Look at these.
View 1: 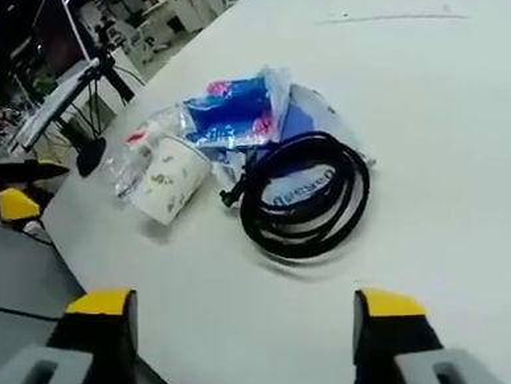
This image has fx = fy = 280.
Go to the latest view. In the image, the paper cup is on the left.
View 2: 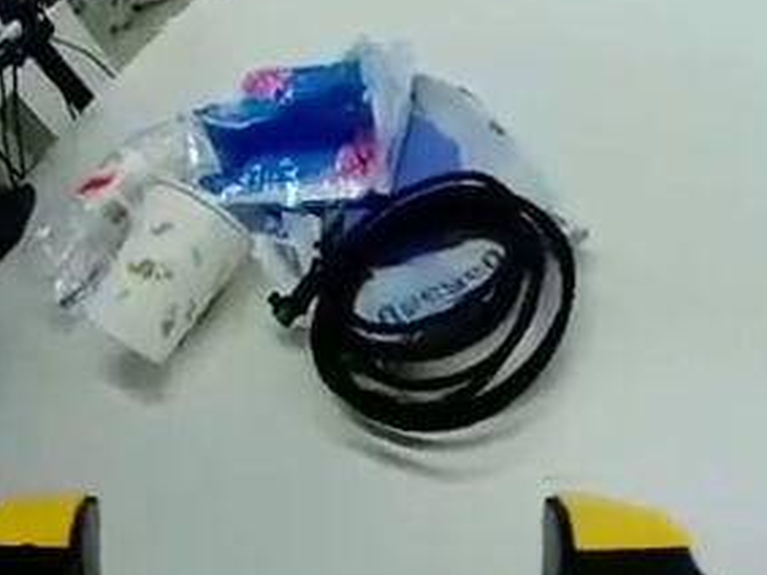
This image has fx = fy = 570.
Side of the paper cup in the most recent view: left.
